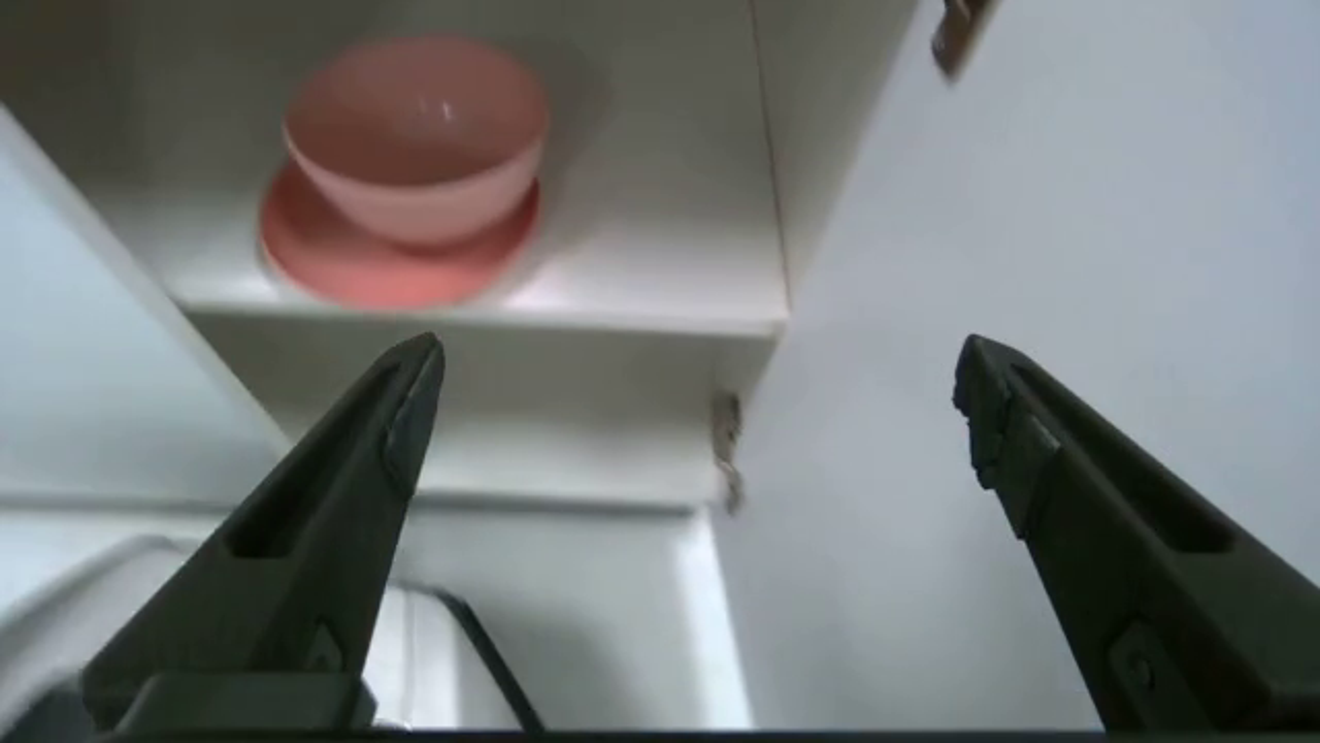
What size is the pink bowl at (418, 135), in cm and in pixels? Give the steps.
Physical size ≈ 14.5 cm
Edges: (297, 95), (534, 174)
Apparent size = √((534 - 297)² + (174 - 95)²) = 250 px
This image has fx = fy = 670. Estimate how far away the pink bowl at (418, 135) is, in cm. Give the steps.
Depth = focal length × physical size / apparent size = 670 × 14.5 / 250 = 38.9 cm
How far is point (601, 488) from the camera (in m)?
0.66
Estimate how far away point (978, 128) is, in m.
0.22
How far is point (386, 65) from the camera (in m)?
0.41
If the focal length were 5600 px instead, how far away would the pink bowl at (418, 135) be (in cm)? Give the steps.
Depth = focal length × physical size / apparent size = 5600 × 14.5 / 250 = 324.8 cm
